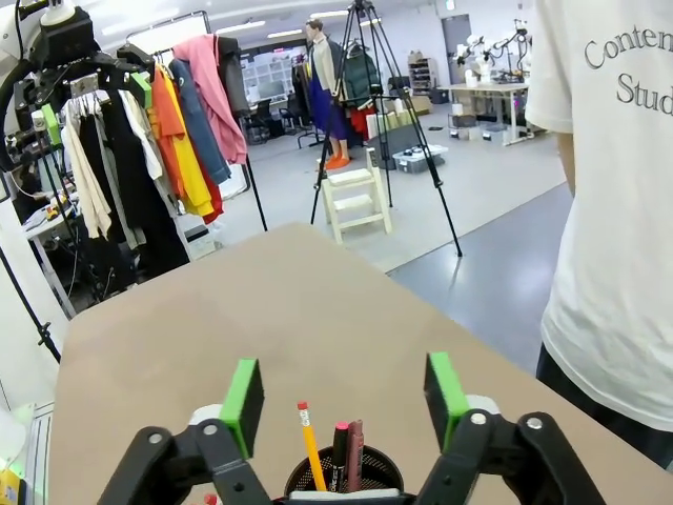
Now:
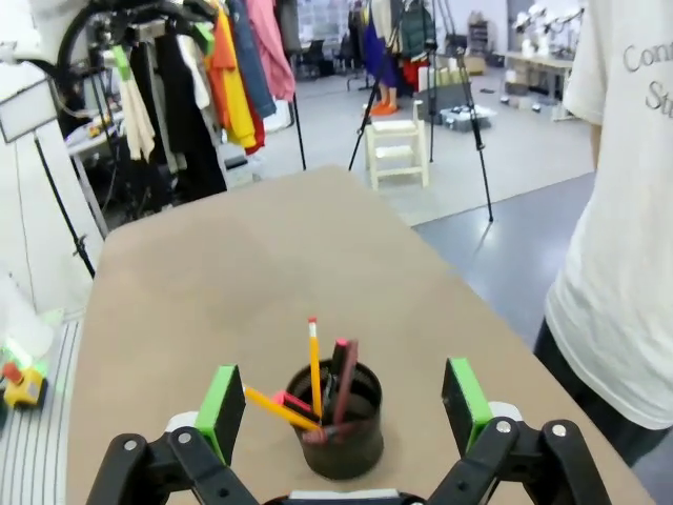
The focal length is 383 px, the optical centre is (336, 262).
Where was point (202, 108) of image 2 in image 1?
[155, 179]
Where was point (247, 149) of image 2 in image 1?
[206, 218]
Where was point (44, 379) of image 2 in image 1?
[22, 481]
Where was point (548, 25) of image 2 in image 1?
[487, 52]
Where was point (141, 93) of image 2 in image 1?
[92, 168]
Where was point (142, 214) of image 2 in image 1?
[108, 295]
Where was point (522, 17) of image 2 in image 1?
[460, 48]
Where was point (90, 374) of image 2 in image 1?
[66, 475]
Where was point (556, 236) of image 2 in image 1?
[528, 258]
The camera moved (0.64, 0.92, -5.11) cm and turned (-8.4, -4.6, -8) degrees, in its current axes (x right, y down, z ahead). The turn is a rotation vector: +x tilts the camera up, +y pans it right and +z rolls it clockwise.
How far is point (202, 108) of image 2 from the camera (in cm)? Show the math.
Match in image 1: (155, 179)
Lens distortion: too large to triangulate
Depth by eye: about 166.2 cm
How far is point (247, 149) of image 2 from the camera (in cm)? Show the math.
Match in image 1: (206, 218)
Lens distortion: small
Without the rotation = (206, 218) rotated by (8.4, 4.6, 8) degrees = (247, 146)
Disparity in y = 146 - 149 = -3 px, too small to triangulate
Depth by eye: about 183.2 cm
